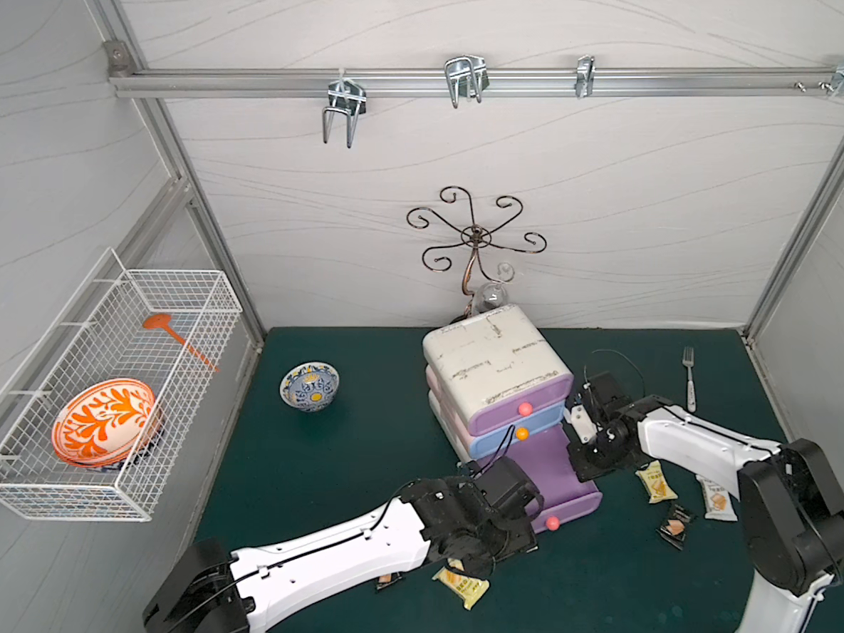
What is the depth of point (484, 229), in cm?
95.4
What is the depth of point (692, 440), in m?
0.62
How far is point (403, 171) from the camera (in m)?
0.96
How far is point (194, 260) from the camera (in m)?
0.99
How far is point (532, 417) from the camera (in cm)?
89.0
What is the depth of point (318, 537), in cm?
48.7
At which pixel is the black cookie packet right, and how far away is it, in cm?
(674, 529), 90.9 cm
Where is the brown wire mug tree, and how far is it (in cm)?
(480, 242), 94.3 cm
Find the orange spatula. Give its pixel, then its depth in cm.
(159, 320), 79.4 cm
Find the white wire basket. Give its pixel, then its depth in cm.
(117, 381), 64.0 cm
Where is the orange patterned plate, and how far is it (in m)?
(110, 421), 0.652 m
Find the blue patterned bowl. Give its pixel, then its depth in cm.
(308, 386), 110.3 cm
